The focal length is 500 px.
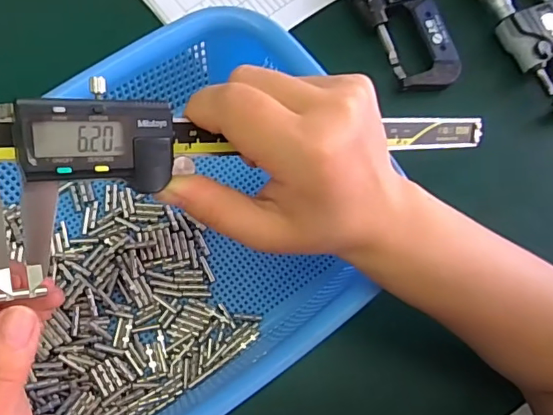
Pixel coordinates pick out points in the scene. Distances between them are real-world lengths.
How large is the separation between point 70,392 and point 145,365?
0.050 metres

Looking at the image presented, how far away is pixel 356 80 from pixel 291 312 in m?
0.172

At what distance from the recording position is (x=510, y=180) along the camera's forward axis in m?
0.427

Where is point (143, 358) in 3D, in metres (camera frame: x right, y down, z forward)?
(-0.089, 0.101, 0.314)

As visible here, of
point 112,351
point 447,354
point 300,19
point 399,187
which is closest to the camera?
point 399,187

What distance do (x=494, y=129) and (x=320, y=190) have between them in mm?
277

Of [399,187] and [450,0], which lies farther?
[450,0]

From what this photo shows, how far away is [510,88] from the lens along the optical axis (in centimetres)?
43.2

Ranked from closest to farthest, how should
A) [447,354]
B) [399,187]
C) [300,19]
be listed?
1. [399,187]
2. [447,354]
3. [300,19]

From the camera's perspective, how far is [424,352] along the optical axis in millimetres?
347

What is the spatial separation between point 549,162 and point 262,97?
31.1 centimetres

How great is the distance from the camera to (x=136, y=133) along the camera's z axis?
0.630 ft

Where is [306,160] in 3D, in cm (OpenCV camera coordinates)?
(1.0, -1.7, 19.8)

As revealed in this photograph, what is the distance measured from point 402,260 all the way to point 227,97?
0.117 m

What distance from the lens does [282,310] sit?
34.3 cm

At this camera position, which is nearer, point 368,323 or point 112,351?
point 112,351

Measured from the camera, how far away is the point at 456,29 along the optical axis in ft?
1.468

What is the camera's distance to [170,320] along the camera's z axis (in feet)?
1.070

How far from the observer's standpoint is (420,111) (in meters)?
0.438

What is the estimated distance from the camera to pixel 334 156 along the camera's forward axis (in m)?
0.201

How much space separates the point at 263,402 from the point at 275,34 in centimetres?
24.1

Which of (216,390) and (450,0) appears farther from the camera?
(450,0)

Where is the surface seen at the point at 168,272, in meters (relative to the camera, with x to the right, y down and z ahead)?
(-0.076, 0.046, 0.338)
